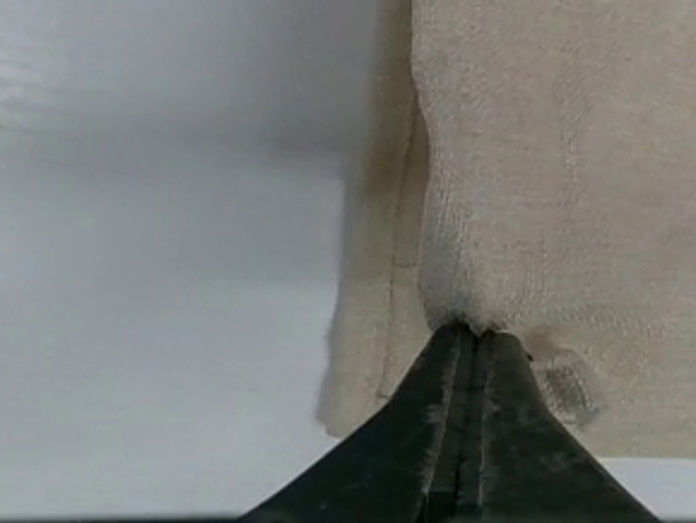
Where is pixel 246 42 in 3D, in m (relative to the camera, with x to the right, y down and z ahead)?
(-0.018, -0.039, 0.174)

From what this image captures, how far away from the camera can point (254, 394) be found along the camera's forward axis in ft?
0.689

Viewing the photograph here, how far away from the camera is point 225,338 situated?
202mm

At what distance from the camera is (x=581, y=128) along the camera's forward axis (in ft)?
0.619

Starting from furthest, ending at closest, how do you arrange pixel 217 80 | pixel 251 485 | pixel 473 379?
pixel 251 485, pixel 217 80, pixel 473 379

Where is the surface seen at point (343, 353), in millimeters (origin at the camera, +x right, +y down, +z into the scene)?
(0, 20, 208)

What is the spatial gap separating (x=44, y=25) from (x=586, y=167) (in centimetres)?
10.5

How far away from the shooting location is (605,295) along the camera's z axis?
0.207m

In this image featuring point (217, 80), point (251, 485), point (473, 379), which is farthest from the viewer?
point (251, 485)

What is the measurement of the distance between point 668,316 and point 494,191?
58mm

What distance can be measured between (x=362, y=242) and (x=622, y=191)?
5.7 centimetres

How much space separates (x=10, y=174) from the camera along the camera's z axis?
0.180 m

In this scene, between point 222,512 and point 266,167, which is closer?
point 266,167

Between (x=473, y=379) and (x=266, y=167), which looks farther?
(x=266, y=167)

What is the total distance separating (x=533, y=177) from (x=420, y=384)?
0.282 feet

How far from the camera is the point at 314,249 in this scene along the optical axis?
0.196 meters

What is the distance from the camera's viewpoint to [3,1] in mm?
166

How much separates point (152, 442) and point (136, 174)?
62mm

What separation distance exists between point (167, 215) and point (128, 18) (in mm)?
38

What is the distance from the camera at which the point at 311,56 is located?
0.580ft

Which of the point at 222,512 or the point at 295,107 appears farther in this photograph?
the point at 222,512

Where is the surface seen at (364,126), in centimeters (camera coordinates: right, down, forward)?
(0.4, -2.6, 18.4)

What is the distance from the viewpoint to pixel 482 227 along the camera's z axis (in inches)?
7.43
